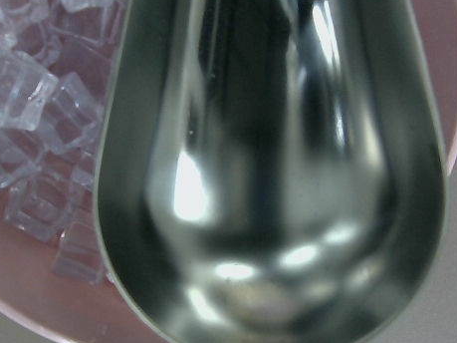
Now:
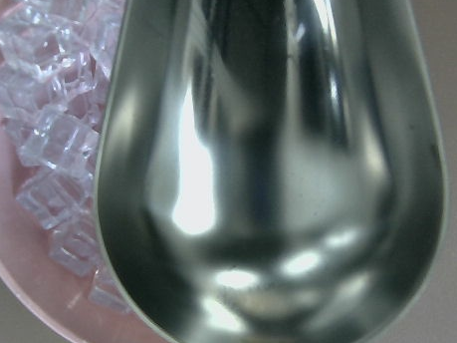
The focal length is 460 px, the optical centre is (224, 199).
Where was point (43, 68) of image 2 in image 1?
out of view
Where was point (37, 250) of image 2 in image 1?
out of view
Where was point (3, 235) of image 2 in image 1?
out of view
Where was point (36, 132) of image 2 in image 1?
out of view
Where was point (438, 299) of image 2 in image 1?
[441, 261]
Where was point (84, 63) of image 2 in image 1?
out of view
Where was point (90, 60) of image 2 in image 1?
out of view
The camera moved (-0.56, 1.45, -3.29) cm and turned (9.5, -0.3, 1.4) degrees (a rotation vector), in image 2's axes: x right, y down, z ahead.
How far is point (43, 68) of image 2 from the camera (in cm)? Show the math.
Match in image 1: out of view, so can't triangulate
Estimated depth ≈ 19.8 cm
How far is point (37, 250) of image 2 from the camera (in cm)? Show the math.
Match in image 1: out of view, so can't triangulate
Estimated depth ≈ 20.6 cm
